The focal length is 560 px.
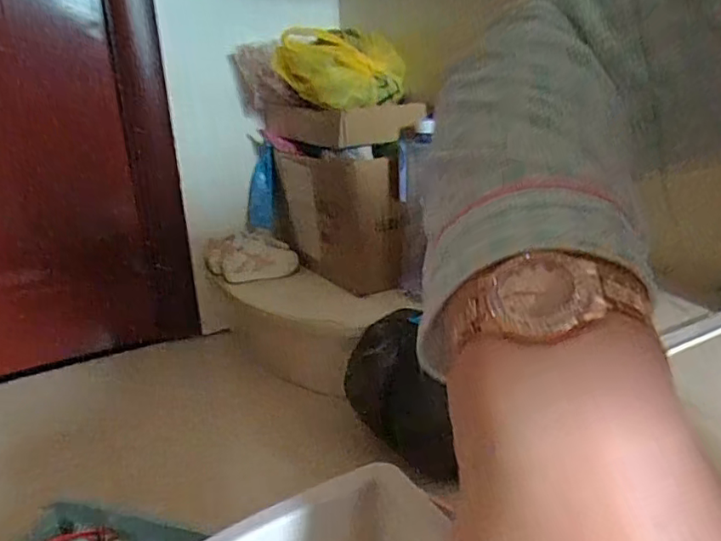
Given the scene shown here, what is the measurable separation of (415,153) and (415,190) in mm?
79

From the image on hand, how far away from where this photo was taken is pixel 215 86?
959 millimetres

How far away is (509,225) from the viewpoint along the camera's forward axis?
18.7 centimetres

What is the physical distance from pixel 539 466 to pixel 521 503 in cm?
1.1

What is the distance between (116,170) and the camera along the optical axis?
3.860 feet

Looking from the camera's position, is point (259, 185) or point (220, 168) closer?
point (259, 185)

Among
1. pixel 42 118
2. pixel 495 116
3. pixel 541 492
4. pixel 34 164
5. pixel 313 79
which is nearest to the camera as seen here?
pixel 541 492

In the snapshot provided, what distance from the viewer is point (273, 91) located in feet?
3.124

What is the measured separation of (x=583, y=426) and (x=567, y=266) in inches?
1.83

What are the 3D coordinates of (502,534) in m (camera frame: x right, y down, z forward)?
(0.039, 0.072, 0.153)

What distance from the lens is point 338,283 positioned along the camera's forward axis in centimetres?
104.6

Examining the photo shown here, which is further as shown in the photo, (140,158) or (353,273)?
(140,158)

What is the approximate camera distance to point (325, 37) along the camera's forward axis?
89.8cm

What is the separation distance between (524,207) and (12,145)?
117.1 cm

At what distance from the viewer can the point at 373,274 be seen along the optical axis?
1.037 m

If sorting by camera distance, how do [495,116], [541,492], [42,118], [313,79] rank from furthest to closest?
[42,118] → [313,79] → [495,116] → [541,492]

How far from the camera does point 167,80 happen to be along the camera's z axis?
1040mm

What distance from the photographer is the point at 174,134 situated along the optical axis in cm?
111.3

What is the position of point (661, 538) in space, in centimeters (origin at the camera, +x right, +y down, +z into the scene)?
(7.6, 6.8, 14.3)

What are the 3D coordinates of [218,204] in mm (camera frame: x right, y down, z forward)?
(-325, -151, 1292)

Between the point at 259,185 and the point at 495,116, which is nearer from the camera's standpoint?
the point at 495,116

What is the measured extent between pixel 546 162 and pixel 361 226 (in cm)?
74.4

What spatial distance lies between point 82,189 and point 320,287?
1.943ft
